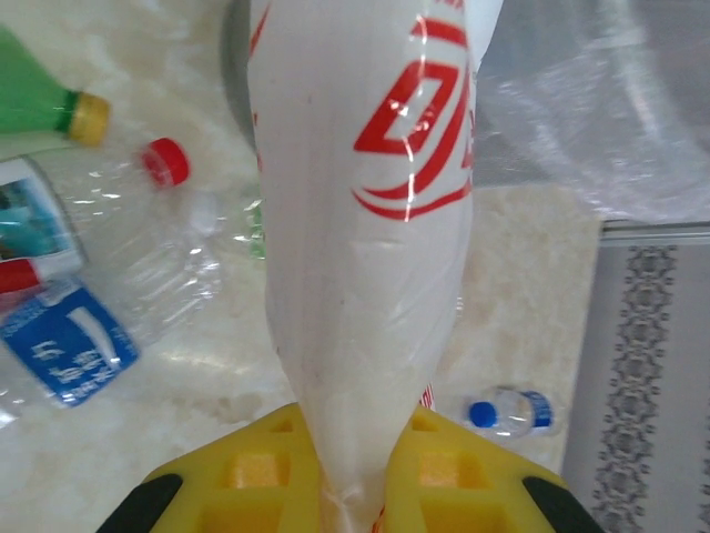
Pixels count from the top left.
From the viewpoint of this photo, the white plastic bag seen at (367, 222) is 0.05 m away.
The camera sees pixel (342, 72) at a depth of 0.05 m.
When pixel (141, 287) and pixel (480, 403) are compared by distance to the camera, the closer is pixel (141, 287).
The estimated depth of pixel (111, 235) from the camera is 0.27 m.
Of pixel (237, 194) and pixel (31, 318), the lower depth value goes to pixel (31, 318).
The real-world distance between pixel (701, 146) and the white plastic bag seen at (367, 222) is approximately 0.18 m.
